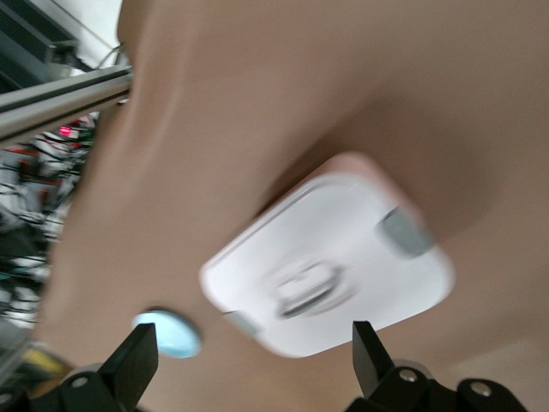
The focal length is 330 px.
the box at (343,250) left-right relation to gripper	right
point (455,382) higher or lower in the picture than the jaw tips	lower
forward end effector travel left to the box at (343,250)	10 inches
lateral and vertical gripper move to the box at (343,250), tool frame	right: 4 inches, down: 1 inch
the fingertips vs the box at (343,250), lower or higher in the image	lower
